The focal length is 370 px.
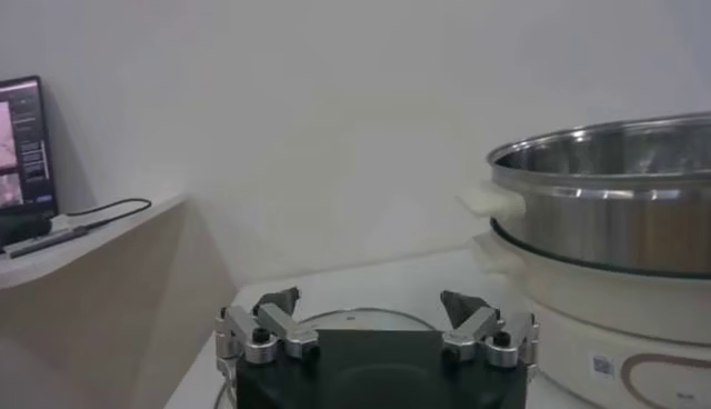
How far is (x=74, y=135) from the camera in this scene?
0.692m

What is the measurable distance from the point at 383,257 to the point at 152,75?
545mm

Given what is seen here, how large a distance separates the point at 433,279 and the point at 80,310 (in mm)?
756

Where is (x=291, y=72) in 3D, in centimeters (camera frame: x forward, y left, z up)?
(64.5, 11.6, 23.5)

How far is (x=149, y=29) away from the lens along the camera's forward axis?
64.2cm

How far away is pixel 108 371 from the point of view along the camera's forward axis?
0.823 m

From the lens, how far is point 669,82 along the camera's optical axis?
0.600 metres

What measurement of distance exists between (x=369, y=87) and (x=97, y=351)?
2.703 ft

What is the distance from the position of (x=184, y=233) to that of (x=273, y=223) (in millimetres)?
184

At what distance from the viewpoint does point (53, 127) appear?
69.1 cm

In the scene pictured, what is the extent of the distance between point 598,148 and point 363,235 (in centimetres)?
40.6

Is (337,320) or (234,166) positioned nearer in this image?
(337,320)

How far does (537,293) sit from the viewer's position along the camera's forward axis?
0.347m

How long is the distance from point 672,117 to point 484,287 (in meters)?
0.318

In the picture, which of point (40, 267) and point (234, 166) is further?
point (234, 166)

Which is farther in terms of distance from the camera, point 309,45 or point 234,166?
point 234,166

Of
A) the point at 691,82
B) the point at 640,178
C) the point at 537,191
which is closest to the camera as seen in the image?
the point at 640,178

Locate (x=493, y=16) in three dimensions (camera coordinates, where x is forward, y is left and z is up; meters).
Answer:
(0.605, -0.228, 0.316)

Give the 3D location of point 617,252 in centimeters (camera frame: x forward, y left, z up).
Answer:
(27.1, -19.4, -3.5)

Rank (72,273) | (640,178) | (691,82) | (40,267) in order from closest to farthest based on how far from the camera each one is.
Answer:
(640,178) → (40,267) → (691,82) → (72,273)

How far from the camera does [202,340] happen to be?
78.9 centimetres

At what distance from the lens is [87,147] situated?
69.6cm

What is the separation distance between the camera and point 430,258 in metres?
0.686
